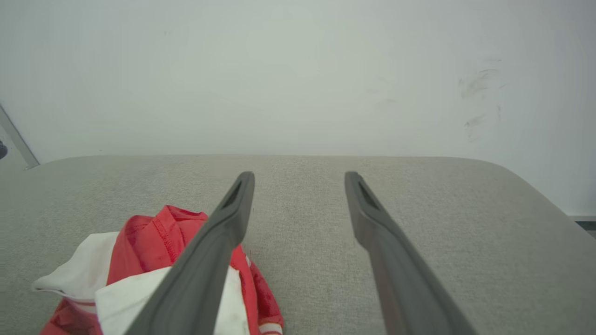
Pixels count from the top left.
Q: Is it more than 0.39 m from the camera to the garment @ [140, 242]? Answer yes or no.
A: No.
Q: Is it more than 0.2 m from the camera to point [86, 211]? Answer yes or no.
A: Yes.
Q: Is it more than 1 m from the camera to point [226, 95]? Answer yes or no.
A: No.
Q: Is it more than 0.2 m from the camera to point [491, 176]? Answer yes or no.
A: Yes.
